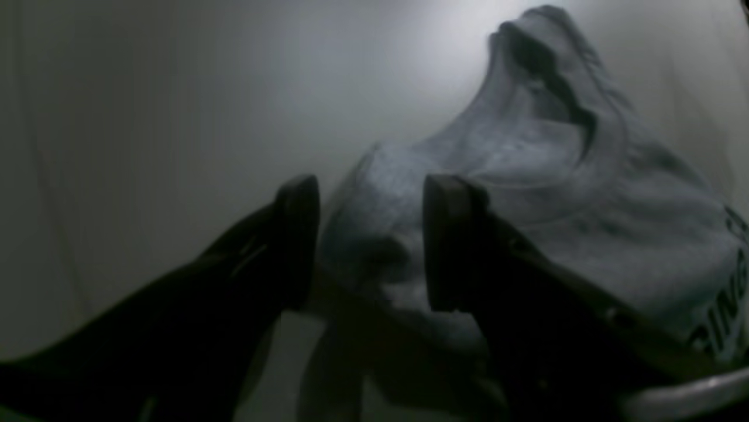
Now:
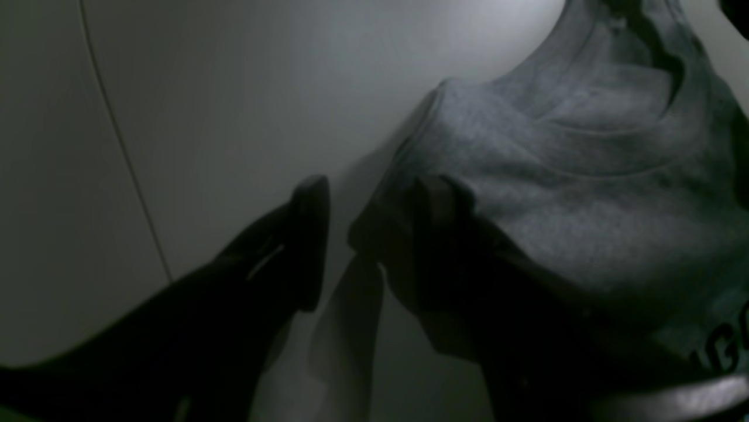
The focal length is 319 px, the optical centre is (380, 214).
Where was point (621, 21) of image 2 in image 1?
[539, 82]
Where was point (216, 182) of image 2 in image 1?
[159, 250]
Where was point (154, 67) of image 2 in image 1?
[98, 145]
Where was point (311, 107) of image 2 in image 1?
[254, 173]
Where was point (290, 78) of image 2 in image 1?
[234, 147]
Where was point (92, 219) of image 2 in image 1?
[30, 296]
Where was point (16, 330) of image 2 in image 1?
out of view
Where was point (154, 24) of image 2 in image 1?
[100, 105]
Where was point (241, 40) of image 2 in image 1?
[186, 115]
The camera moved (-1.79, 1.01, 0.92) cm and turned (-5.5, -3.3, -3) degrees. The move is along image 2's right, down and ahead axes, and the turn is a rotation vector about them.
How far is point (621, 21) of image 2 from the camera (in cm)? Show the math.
Match in image 1: (539, 82)
Lens distortion: small
Corrected for the turn = (539, 82) rotated by (5.5, 3.3, 3) degrees = (579, 49)
Shift in x = 579 - 621 = -42 px
Pixels from centre = 579 - 380 = 199 px
Depth = (focal length * move right - pixels from centre * move ahead) / shift = (319 * (-1.79) - 199 * 0.92) / (-42) = (-571.01 - 183.08) / (-42) = -754.09 / (-42) = 18.0 cm
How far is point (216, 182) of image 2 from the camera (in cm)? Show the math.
Match in image 1: (159, 250)
Lens distortion: small
Corrected for the turn = (159, 250) rotated by (5.5, 3.3, 3) degrees = (185, 208)
Shift in x = 185 - 216 = -31 px
Pixels from centre = 185 - 380 = -195 px
Depth = (focal length * move right - pixels from centre * move ahead) / shift = (319 * (-1.79) - (-195) * 0.92) / (-31) = (-571.01 - (-179.4)) / (-31) = -391.61 / (-31) = 12.6 cm
